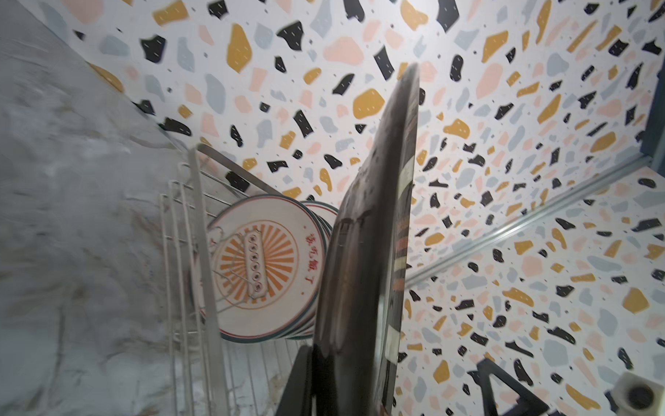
> Taking the spot at column 122, row 330 as the reference, how far behind it is the spot at column 117, row 98 in depth?
[a] 42 centimeters
[b] 71 centimeters
[c] 25 centimeters
[d] 15 centimeters
[d]
> Work out how far the spot at column 122, row 330 is from the spot at column 265, row 243.
[a] 38 centimeters
[b] 17 centimeters
[c] 25 centimeters
[b]
> Estimate how far from the lens the spot at column 452, row 224 is.
[a] 162 centimeters
[b] 80 centimeters
[c] 39 centimeters
[b]
